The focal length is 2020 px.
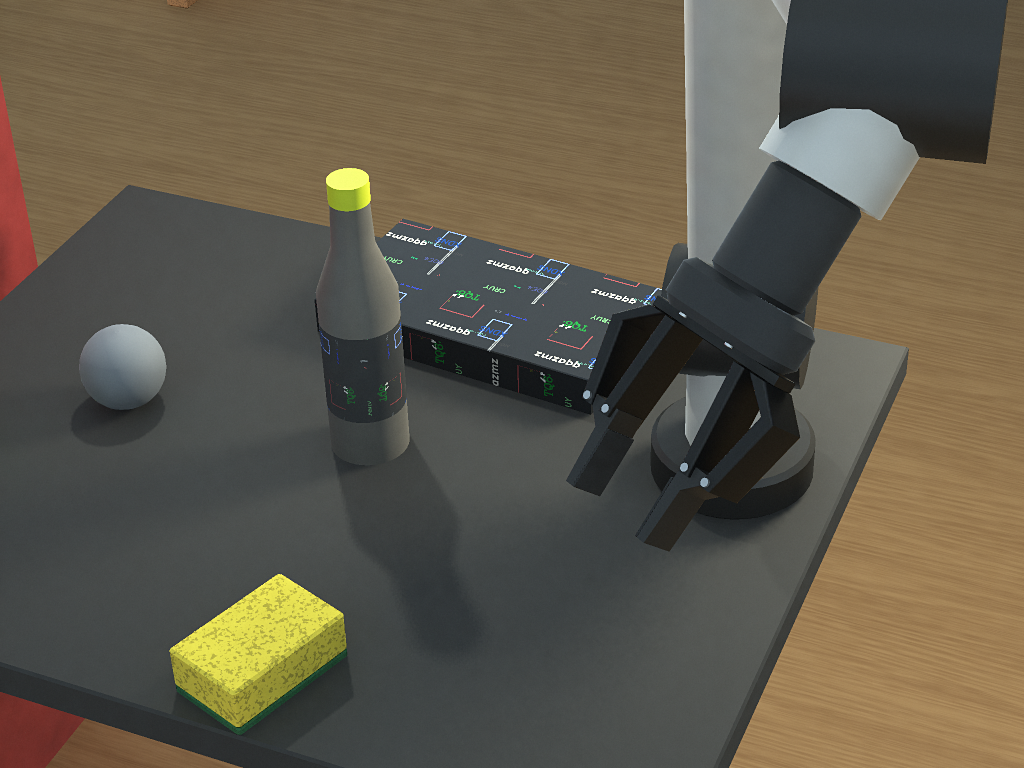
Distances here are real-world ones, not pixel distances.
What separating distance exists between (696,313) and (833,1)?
0.164 m

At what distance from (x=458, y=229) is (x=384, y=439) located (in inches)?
62.88

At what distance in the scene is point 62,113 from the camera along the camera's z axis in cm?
341.6

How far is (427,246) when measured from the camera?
170.4 cm

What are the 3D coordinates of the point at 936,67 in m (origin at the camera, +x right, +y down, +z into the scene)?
(0.197, -0.147, 0.940)

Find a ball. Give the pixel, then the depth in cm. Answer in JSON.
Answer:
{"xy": [122, 367], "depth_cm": 154.2}

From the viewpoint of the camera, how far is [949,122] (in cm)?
95.2

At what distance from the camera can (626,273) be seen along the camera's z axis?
9.754 feet

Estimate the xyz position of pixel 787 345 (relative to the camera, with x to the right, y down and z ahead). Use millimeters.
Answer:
(133, -19, 976)

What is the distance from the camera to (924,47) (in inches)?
37.08

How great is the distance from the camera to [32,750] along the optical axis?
2.181m

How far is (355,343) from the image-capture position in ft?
4.774

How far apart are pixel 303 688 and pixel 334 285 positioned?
0.954ft

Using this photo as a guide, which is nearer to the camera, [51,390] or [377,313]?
[377,313]

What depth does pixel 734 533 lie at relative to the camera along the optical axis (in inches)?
56.97

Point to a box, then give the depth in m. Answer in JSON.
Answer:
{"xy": [503, 311], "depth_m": 1.622}

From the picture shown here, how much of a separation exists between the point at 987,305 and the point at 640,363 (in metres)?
1.960

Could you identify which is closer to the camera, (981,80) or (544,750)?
(981,80)

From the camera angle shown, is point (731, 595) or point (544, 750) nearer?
point (544, 750)
